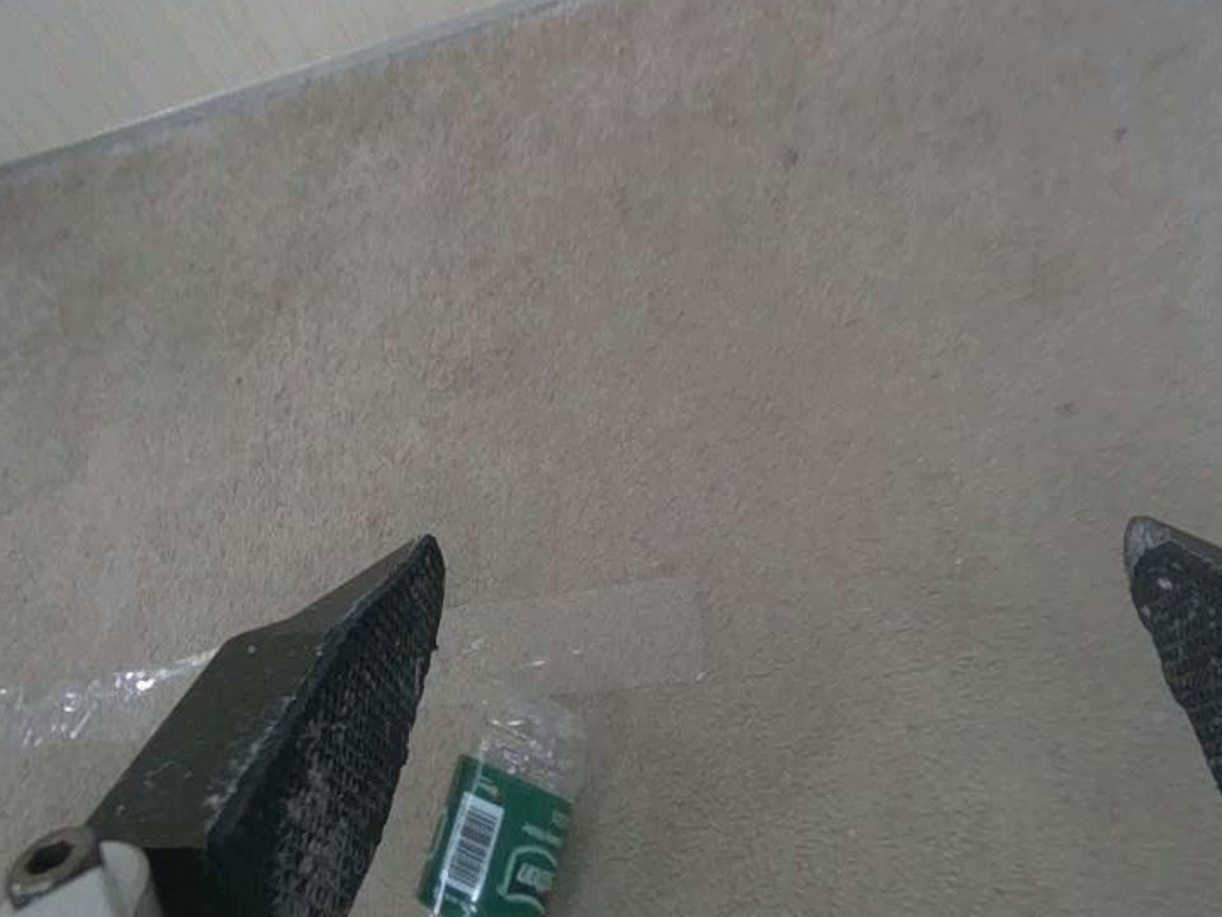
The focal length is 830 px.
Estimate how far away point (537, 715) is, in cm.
41.4
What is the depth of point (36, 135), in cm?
72.8
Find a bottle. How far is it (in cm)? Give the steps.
Position in the image: (493, 877)
Endpoints: (419, 882), (542, 916)
Apparent span = √((542 − 419)² + (916 − 882)²) = 128 px
True span ≈ 5.8 cm
Depth = focal length × true span ÷ apparent span = 830 × 5.8 ÷ 128 = 37.6 cm
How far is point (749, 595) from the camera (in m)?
0.420
